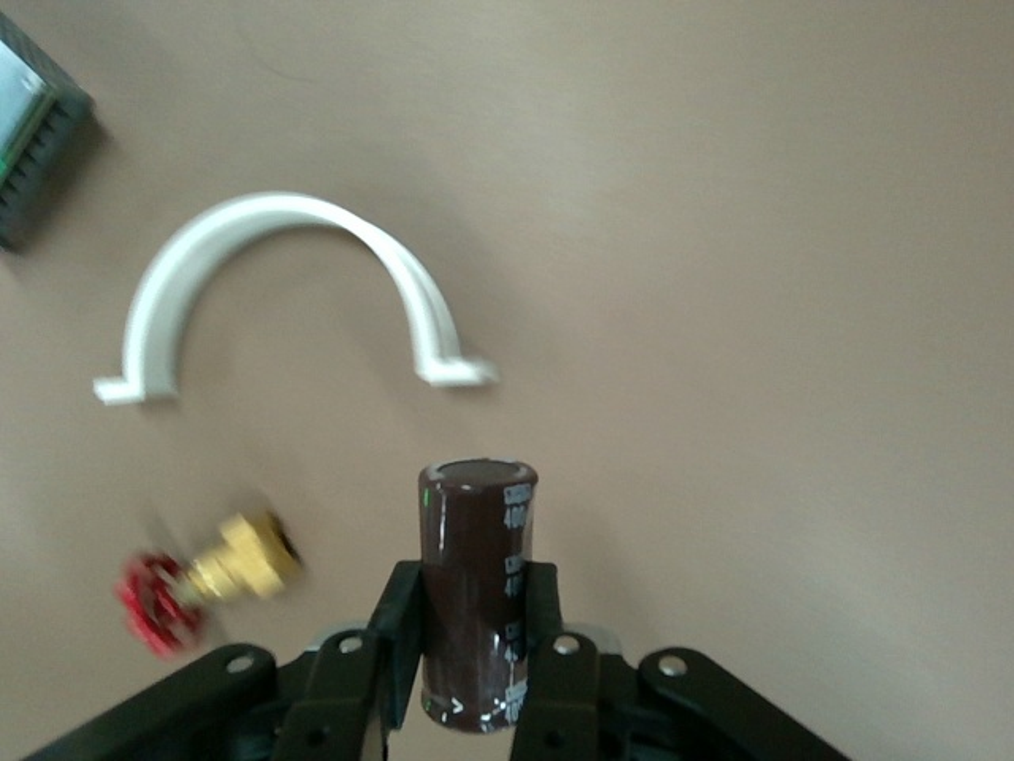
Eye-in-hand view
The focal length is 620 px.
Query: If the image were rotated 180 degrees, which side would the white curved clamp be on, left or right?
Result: Right
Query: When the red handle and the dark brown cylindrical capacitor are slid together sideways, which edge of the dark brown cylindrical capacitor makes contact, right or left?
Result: Left
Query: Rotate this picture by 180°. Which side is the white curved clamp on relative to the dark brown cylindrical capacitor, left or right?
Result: Right
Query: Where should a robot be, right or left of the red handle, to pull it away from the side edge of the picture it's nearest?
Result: Right
